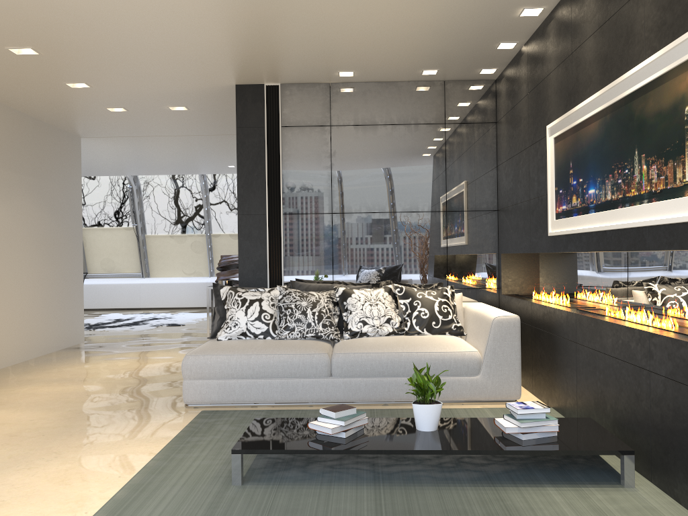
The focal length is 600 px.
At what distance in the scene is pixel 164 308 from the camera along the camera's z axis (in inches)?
550

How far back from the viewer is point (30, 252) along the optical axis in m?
7.08

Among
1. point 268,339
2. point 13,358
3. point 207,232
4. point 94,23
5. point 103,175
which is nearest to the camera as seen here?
point 94,23

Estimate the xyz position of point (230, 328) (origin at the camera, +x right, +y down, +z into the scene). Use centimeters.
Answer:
(-98, 61, 510)

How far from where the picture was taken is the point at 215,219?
1379 cm

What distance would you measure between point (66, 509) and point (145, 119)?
5584 millimetres

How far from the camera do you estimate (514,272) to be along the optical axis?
5844mm

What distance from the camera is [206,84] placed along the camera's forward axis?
19.6ft

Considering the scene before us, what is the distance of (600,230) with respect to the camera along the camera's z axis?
345cm

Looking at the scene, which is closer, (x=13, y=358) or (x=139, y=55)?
(x=139, y=55)

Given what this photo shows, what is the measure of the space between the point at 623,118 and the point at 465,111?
9.45 ft

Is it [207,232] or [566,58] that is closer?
[566,58]

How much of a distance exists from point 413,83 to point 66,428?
433 centimetres

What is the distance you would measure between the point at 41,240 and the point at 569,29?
635 centimetres

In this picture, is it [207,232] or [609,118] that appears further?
[207,232]

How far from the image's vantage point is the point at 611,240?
3356 millimetres

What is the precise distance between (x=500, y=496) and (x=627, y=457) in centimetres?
67

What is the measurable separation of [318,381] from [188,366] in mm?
1011

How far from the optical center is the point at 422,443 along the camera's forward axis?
120 inches

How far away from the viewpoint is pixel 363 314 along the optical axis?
518 centimetres

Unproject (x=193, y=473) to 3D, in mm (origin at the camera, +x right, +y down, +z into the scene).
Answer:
(-801, 1149, 3180)

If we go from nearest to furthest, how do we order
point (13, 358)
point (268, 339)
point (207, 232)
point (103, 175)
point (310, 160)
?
point (268, 339)
point (310, 160)
point (13, 358)
point (103, 175)
point (207, 232)

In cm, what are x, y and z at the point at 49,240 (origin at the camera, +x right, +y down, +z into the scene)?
(-372, -22, 753)
